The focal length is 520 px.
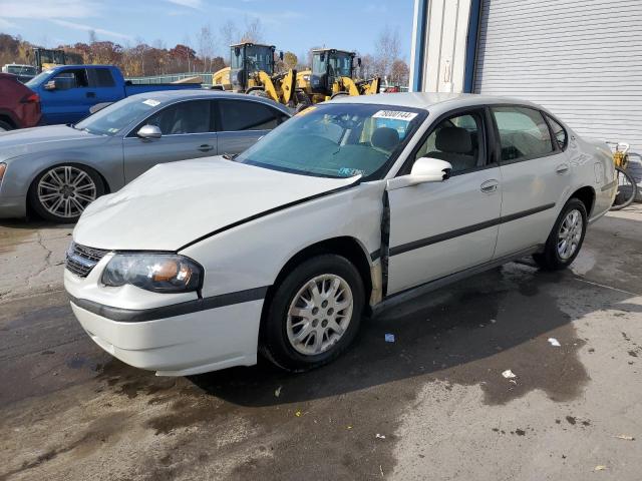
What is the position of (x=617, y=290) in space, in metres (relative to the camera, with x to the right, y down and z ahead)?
(2.69, 0.45, 4.76)

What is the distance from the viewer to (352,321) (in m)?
3.30

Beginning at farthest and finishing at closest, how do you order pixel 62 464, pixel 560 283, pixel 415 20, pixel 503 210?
1. pixel 415 20
2. pixel 560 283
3. pixel 503 210
4. pixel 62 464

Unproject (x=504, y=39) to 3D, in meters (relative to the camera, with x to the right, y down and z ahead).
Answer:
(3.74, -4.11, 10.72)

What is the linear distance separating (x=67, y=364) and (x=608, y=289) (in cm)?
447

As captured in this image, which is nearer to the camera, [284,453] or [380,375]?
[284,453]

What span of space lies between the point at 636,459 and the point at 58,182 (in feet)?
20.1

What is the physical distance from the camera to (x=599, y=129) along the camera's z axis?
373 inches

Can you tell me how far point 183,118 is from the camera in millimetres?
6734

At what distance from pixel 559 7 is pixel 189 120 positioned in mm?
7367

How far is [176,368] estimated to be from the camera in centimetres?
265

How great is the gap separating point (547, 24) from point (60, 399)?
10.4 meters

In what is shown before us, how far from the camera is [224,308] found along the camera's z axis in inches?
104

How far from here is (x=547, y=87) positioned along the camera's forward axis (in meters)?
10.1

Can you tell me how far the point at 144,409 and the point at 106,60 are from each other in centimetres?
7741

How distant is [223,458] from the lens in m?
2.47

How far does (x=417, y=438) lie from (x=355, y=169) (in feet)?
5.44

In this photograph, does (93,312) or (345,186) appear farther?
(345,186)

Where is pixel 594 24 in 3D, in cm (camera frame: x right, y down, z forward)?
(483, -382, 927)

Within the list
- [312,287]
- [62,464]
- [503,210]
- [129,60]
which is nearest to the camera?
[62,464]

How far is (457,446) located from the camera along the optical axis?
2.59m

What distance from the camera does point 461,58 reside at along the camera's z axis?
11.1 meters

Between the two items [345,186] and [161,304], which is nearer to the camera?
[161,304]
